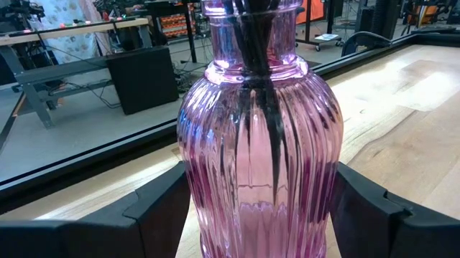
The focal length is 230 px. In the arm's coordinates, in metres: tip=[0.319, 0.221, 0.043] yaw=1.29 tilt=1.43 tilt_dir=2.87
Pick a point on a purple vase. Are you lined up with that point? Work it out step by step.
Purple vase: pixel (259, 158)
Going straight down, the gripper lands at: (255, 245)
Error right in the picture ≈ 0.000 m
Error up in the picture ≈ -0.026 m (measured parallel to the ground, though from here the point appears above the landing spot)
Picture right, in the arm's axes = (cos(yaw), sin(yaw)) = (cos(1.29), sin(1.29)) = (0.277, 0.961)
Picture up, in the arm's axes = (-sin(yaw), cos(yaw)) = (-0.961, 0.277)
Move = error right · picture right + error up · picture up = 0.000 · (0.277, 0.961) + (-0.026) · (-0.961, 0.277) = (0.025, -0.007) m
Goal = tip + move = (0.319, 0.221) + (0.025, -0.007) = (0.344, 0.214) m
Distance to move = √(0.025² + (-0.007)²) = 0.026 m
Lined up (within 0.02 m)? 0.026 ≥ 0.02, so no
